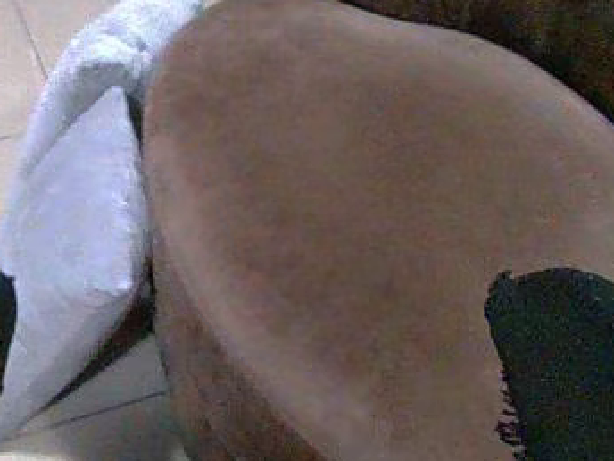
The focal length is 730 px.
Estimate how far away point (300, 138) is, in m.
0.674
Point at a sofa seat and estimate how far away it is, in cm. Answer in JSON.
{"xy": [395, 265], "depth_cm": 58.0}
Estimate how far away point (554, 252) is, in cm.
61.9
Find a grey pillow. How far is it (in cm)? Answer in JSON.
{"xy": [74, 202], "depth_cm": 70.6}
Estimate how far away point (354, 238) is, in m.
0.596
